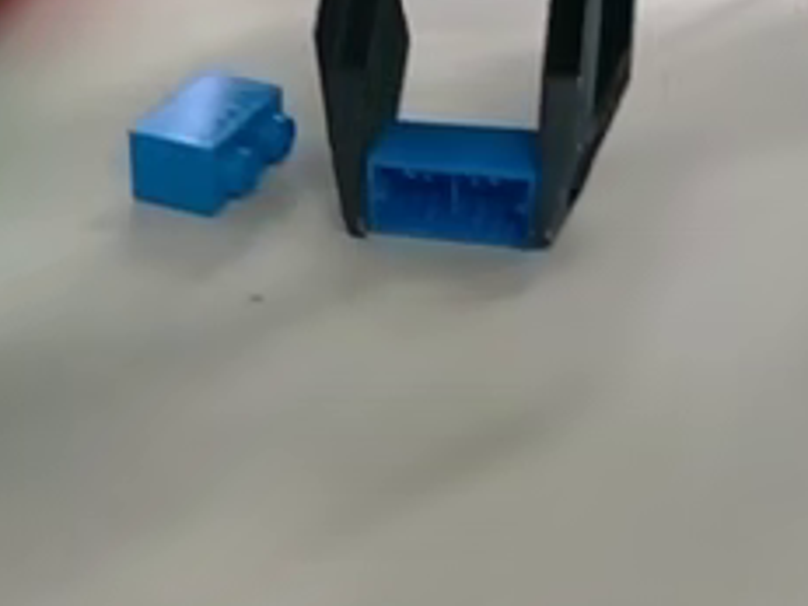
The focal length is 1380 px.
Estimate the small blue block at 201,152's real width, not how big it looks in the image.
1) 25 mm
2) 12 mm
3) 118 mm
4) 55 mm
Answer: 1) 25 mm
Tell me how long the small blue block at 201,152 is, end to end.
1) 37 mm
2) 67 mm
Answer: 1) 37 mm
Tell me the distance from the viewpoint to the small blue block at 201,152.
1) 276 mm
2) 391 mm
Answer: 1) 276 mm
